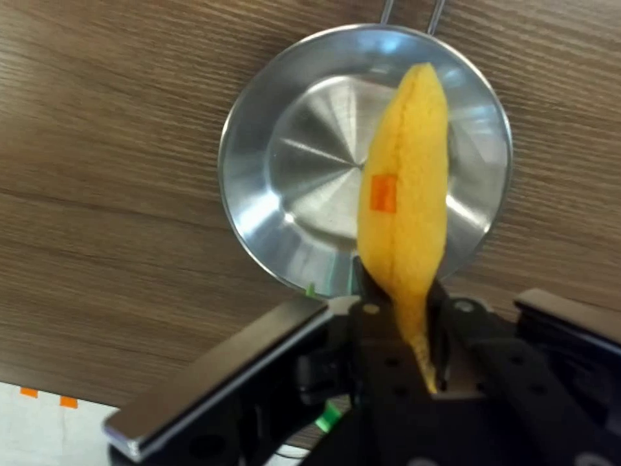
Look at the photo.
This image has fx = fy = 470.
Input: depth check: the spot at pixel (173, 288) beyond the spot at pixel (383, 47)? True or false?
Output: True
Input: depth check: the spot at pixel (390, 40) beyond the spot at pixel (605, 206)? True or false?
Output: False
Input: How far is it from the spot at pixel (88, 103) over to the spot at pixel (185, 155)?
Output: ~2.2 inches
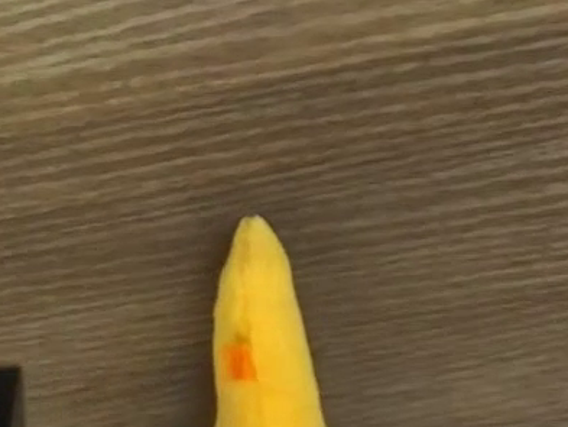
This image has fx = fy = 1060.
Input: How far is it from the spot at pixel (502, 216) over to the spot at pixel (12, 102)?
Output: ~5.7 inches
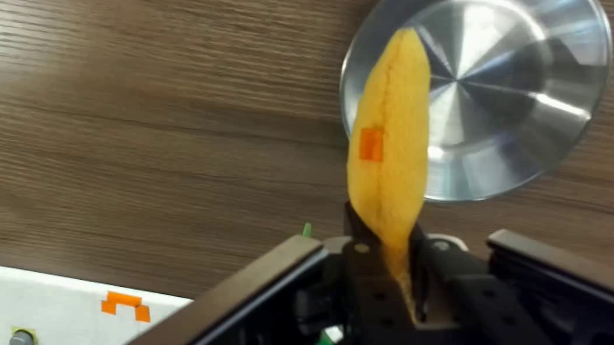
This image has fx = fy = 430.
Input: How far is it from the carrot at (390, 138) over to the silver pan at (500, 156)?
Output: ~6.3 inches
